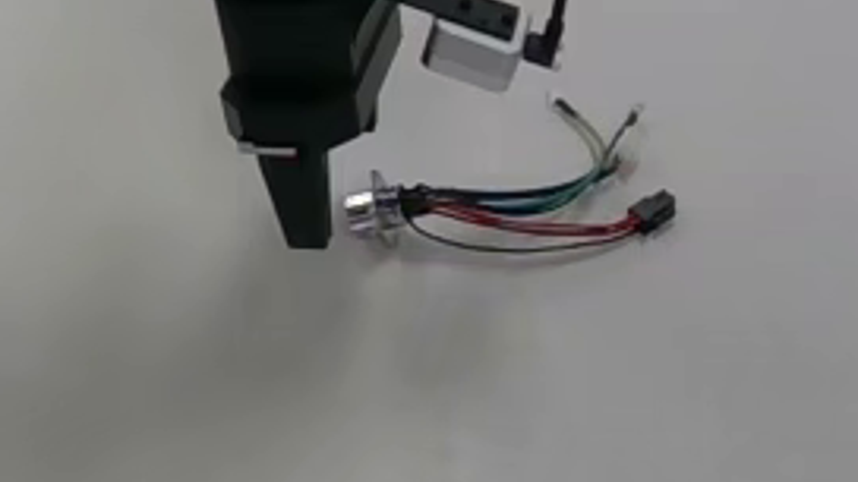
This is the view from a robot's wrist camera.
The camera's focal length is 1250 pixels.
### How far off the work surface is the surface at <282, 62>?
15.2 cm

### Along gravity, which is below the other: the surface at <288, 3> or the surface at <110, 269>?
The surface at <110, 269>

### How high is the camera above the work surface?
47.5 cm

